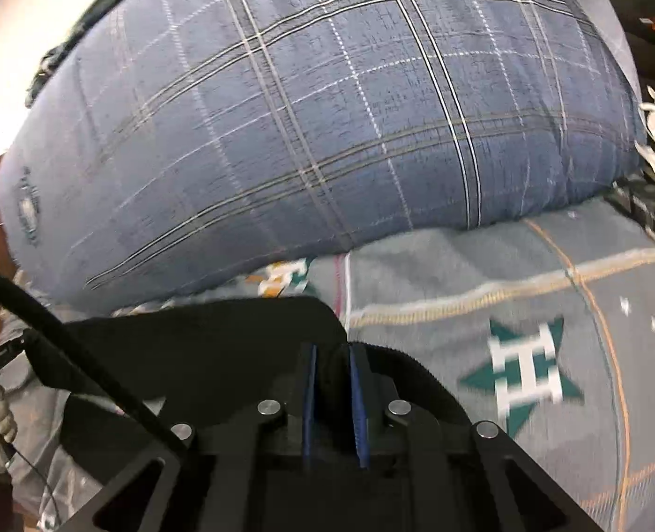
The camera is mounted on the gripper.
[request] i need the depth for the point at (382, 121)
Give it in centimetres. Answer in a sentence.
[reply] The point at (382, 121) is at a depth of 24.8 centimetres.
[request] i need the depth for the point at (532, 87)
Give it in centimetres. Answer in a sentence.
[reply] The point at (532, 87) is at a depth of 19.7 centimetres.
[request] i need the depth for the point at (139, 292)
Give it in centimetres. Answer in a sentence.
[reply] The point at (139, 292) is at a depth of 39.6 centimetres.
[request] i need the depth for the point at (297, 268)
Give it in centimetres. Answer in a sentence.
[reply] The point at (297, 268) is at a depth of 34.2 centimetres.
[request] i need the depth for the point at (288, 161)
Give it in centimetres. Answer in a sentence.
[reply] The point at (288, 161) is at a depth of 27.9 centimetres.
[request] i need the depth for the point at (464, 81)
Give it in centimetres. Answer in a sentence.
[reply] The point at (464, 81) is at a depth of 21.3 centimetres.
